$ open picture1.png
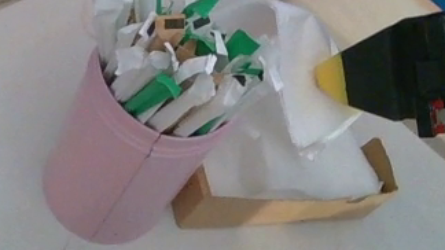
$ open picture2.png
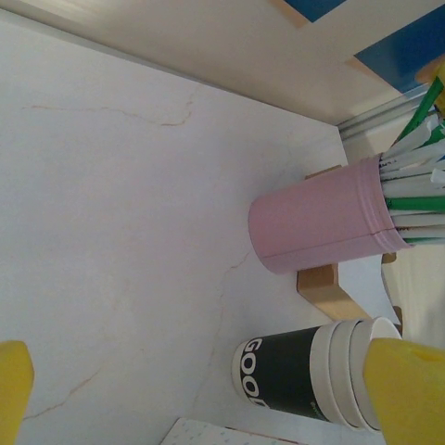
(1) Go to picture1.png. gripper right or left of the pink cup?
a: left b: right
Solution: b
